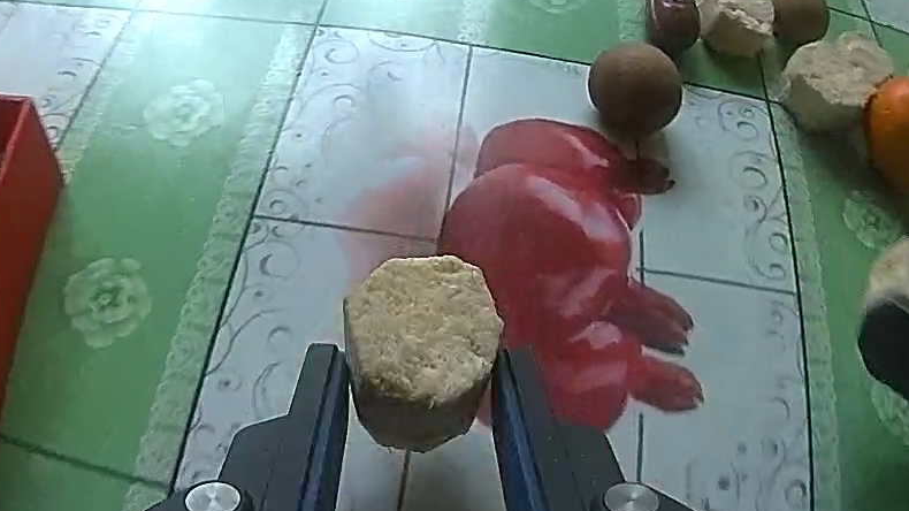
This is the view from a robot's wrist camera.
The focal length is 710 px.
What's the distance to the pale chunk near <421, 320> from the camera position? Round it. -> 11 cm.
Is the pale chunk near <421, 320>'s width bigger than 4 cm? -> No.
